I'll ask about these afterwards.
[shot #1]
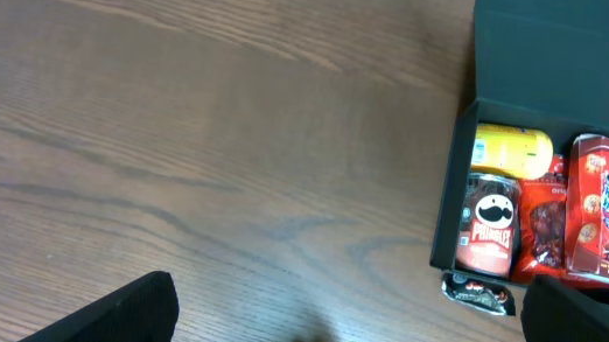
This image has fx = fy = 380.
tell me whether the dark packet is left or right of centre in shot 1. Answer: right
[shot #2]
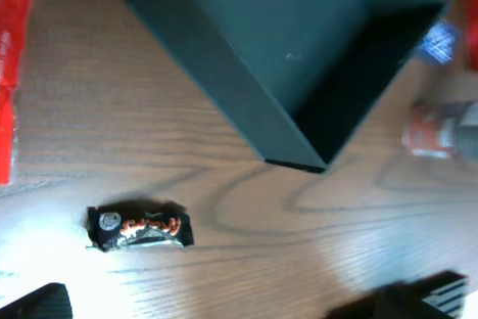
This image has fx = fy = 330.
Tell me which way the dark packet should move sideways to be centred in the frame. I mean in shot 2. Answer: right
